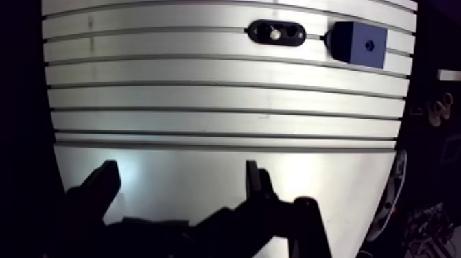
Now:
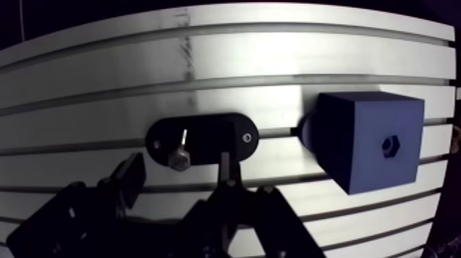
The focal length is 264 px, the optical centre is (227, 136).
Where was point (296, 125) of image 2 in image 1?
[323, 35]
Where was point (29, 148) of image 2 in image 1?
[159, 29]
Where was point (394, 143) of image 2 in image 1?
[371, 44]
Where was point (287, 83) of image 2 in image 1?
[321, 14]
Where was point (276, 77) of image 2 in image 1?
[315, 10]
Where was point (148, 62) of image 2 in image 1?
out of view
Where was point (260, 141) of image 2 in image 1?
[305, 39]
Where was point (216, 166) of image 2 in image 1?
[282, 48]
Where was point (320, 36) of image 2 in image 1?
out of view
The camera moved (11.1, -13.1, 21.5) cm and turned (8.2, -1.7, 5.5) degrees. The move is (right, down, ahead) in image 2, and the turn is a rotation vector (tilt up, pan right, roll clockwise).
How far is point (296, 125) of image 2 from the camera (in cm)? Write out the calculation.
In image 1: (323, 35)
Lens distortion: too large to triangulate
Estimated depth ≈ 24.5 cm
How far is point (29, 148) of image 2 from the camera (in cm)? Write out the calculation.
In image 1: (159, 29)
Lens distortion: too large to triangulate
Estimated depth ≈ 24.8 cm
